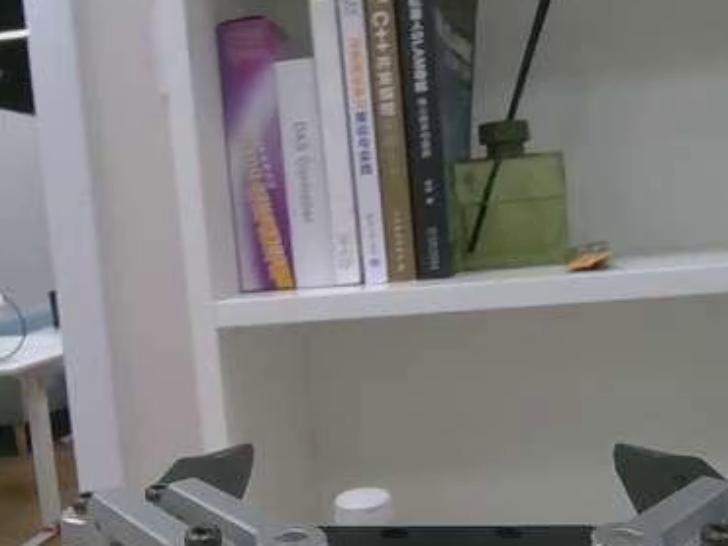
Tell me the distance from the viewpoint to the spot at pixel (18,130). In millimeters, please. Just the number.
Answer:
5269
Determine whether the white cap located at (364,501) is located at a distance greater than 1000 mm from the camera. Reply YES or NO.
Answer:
NO.
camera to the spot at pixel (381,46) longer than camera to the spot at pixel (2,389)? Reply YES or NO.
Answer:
NO.
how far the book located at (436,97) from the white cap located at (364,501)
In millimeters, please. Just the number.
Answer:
289
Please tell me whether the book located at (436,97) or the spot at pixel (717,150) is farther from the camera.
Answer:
spot at pixel (717,150)
